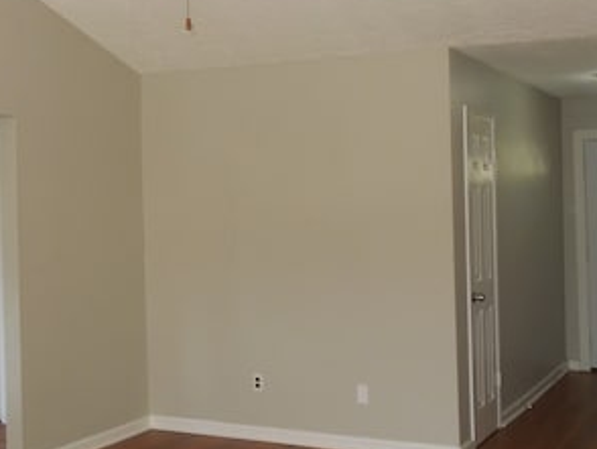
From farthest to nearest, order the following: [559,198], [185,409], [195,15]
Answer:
[559,198] > [185,409] > [195,15]

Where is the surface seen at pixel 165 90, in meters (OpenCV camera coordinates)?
(-0.90, -0.90, 6.44)

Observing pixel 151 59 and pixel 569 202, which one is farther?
pixel 569 202

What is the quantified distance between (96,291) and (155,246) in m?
0.63

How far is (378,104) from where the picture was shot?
5.86m

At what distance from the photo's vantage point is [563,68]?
6.68m

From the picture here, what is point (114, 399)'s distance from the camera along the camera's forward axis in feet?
20.3

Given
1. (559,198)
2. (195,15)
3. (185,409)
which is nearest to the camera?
(195,15)

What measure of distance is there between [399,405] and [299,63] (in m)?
2.17

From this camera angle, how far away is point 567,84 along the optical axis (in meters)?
7.54

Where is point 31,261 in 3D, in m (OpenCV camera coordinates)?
(-1.53, 0.21, 5.47)

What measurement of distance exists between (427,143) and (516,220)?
1.75 meters

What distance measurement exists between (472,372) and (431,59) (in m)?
1.91

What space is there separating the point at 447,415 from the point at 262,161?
6.25 ft

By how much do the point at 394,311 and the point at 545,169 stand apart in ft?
9.21

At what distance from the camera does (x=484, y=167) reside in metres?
6.42

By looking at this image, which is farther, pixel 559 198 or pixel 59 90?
pixel 559 198

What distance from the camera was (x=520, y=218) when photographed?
288 inches

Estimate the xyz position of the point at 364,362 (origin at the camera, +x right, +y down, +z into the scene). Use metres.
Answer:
(0.39, 0.83, 5.98)

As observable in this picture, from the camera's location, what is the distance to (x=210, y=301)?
6.38 meters

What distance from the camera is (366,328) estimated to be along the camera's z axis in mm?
5967

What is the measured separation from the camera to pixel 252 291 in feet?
20.5

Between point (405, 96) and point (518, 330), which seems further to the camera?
point (518, 330)
